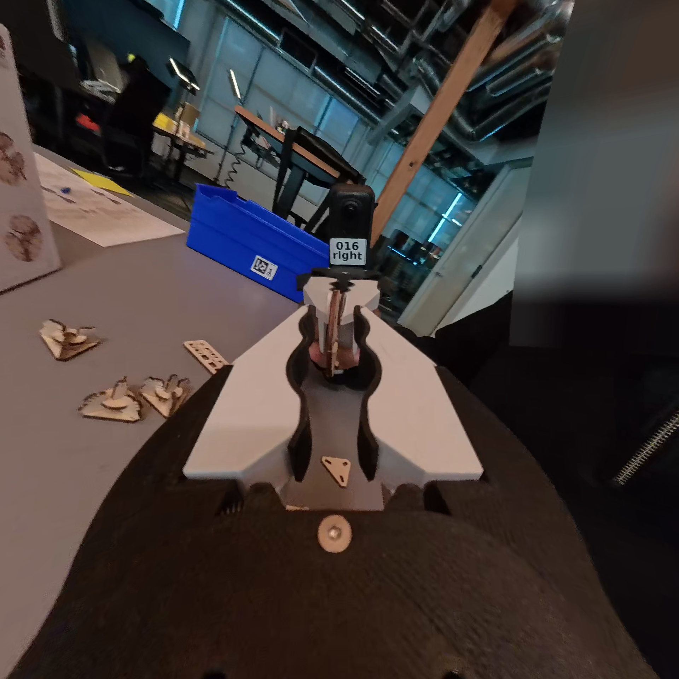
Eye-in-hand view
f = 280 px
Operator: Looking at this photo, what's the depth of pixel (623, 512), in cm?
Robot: Somewhere near 19.4 cm.
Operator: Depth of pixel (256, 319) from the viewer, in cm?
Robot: I'd say 39.7 cm.
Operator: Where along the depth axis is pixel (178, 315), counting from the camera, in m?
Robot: 0.309 m, roughly.
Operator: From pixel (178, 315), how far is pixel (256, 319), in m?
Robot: 0.106 m or so.
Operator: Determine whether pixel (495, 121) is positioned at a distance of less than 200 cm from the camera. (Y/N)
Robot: N
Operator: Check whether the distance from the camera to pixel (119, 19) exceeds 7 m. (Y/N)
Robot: N
